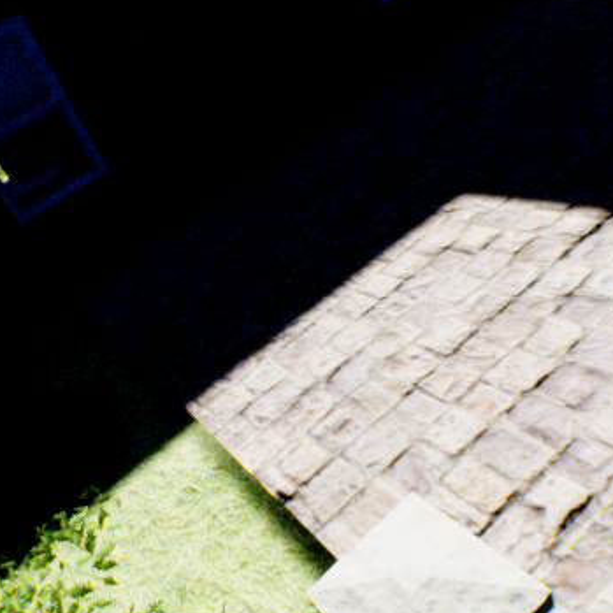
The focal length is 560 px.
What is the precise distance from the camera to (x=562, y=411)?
2.51 m

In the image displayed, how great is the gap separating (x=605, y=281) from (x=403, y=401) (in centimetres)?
117

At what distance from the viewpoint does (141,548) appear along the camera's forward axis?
2.72 m

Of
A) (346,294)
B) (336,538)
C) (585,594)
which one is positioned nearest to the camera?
(585,594)

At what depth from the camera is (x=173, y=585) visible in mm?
2516

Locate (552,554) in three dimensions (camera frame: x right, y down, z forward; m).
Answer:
(0.79, 0.83, 2.06)

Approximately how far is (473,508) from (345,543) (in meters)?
0.50

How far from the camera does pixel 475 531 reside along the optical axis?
86.5 inches

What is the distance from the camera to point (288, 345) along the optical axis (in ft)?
11.4

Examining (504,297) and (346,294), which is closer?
(504,297)

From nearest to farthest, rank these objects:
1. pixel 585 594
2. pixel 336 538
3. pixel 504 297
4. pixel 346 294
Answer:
1. pixel 585 594
2. pixel 336 538
3. pixel 504 297
4. pixel 346 294

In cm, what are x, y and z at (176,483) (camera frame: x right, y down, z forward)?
(-73, 96, 299)

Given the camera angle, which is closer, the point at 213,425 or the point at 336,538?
the point at 336,538

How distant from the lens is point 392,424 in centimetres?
272

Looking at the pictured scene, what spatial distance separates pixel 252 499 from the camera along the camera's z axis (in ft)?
9.07

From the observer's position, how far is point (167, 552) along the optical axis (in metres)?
2.66

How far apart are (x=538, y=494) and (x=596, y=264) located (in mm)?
1443

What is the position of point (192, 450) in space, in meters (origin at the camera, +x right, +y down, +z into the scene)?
(-0.67, 0.82, 3.14)

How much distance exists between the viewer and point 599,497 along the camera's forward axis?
7.14 feet

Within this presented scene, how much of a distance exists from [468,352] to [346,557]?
4.89 ft

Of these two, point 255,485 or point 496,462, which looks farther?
point 255,485

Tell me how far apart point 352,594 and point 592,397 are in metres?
1.44

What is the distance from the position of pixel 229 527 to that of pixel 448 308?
5.44 feet
